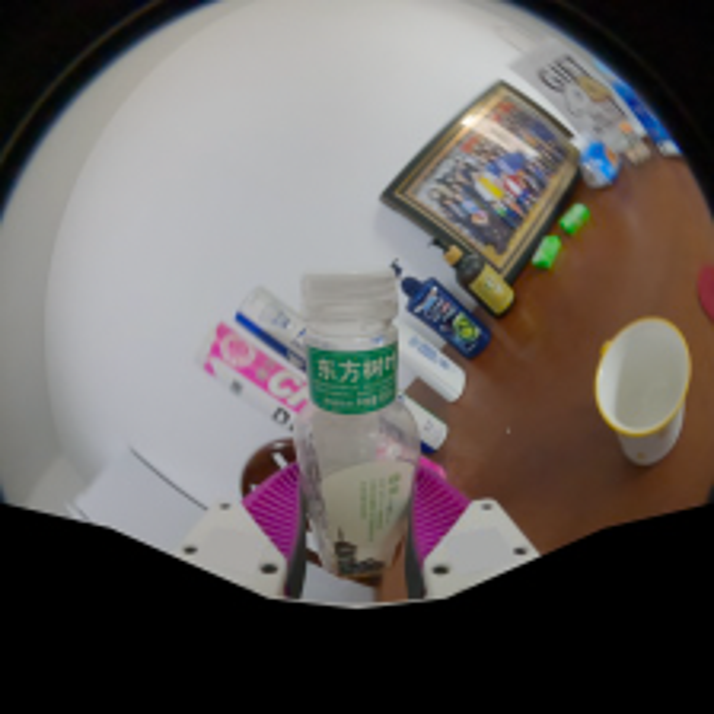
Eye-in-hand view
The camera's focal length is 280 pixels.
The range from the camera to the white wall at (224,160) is 0.53 metres.
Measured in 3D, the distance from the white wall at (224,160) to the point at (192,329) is 0.48 metres.
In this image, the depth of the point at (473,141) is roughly 0.47 metres.
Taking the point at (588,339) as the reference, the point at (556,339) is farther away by 0.06 metres.
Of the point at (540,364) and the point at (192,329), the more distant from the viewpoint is the point at (192,329).
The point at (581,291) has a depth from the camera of 0.32 metres.
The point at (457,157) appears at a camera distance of 0.49 metres.
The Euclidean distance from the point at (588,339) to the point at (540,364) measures 0.09 metres.
